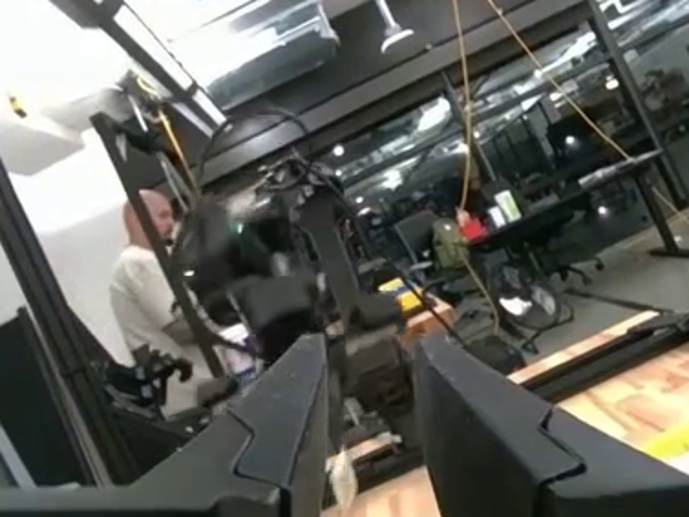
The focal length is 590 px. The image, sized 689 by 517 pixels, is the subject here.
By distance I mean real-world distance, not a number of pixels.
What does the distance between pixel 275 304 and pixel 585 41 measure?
190.21 inches

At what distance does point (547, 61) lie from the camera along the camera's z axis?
4599mm

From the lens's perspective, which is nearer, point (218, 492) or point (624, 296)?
point (218, 492)

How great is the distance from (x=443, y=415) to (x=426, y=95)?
15.463ft

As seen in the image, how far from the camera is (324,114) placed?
4560 mm

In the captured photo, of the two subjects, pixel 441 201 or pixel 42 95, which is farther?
pixel 441 201

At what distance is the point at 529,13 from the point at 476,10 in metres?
0.40

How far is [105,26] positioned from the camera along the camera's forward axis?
8.289 feet

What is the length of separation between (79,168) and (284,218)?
3172mm

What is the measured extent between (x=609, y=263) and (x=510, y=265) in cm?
132.2

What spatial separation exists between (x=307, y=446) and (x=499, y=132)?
15.762 ft

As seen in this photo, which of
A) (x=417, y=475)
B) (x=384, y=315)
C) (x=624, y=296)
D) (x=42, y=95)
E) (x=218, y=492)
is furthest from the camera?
(x=624, y=296)

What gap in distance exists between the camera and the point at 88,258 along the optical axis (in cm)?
332.9

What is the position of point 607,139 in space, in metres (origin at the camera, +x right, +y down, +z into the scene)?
(1.986, -0.896, 4.556)

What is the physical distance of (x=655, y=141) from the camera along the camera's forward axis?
14.919ft

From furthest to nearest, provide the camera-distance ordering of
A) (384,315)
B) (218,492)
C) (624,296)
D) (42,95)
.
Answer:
(624,296), (42,95), (384,315), (218,492)

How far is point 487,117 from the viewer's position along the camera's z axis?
15.123 feet

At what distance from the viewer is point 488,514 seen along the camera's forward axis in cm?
7.6

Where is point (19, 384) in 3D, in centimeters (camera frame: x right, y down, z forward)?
(-187.2, 72.5, 334.7)

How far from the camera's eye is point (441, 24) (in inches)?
180.62

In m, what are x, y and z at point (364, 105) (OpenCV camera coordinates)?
(0.150, -1.166, 4.562)

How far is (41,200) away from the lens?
3.33m

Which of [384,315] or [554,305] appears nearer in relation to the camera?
[384,315]
